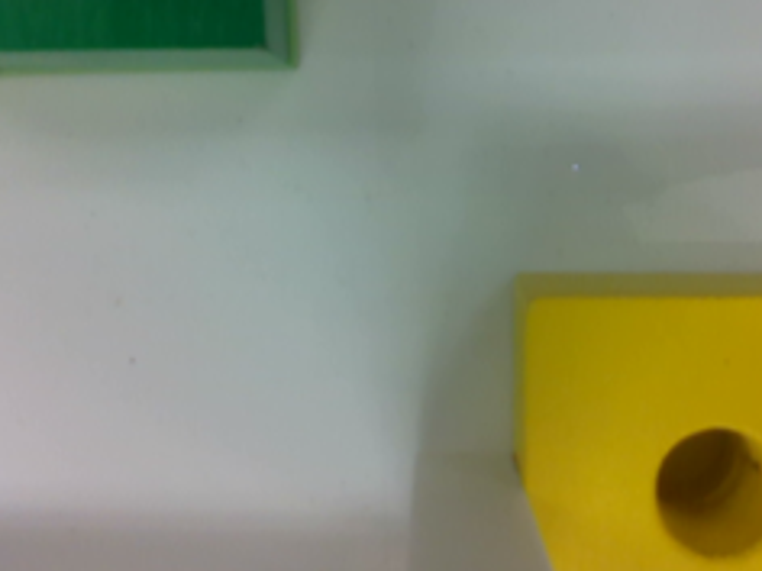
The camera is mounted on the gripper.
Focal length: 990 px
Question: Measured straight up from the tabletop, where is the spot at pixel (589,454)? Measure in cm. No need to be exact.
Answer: 3 centimeters.

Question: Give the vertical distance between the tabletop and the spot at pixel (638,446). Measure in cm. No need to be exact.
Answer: 3 centimeters.

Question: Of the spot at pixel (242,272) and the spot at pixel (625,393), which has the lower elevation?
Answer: The spot at pixel (242,272).

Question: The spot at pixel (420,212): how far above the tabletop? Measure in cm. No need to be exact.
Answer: 0 centimeters.

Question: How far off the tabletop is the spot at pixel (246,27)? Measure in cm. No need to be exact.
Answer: 3 centimeters.

